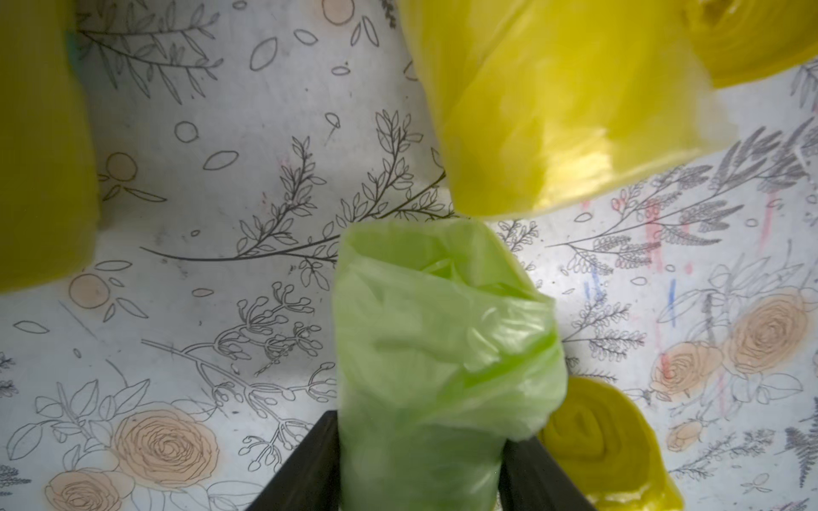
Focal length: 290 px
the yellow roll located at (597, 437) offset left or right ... right by 58 millimetres
